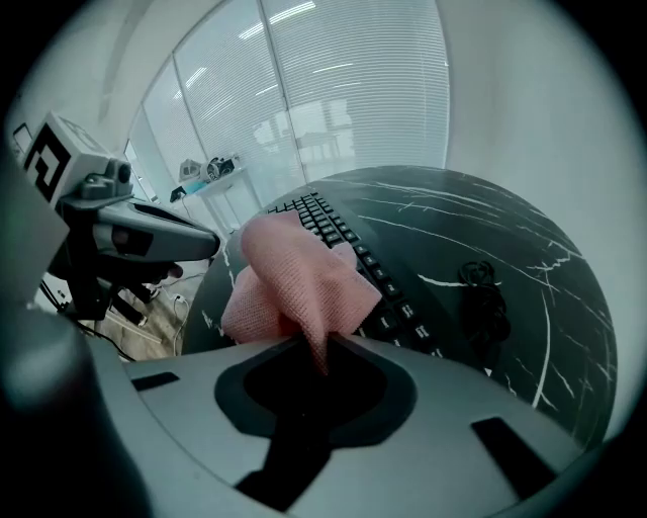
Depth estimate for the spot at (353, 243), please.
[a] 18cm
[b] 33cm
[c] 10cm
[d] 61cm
[a]

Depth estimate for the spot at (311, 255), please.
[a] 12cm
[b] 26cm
[a]

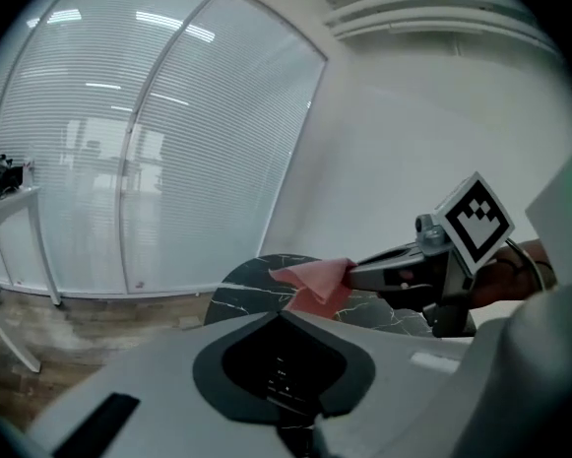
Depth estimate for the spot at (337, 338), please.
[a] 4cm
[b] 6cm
[b]

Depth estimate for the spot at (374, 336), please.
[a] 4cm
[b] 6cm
[b]

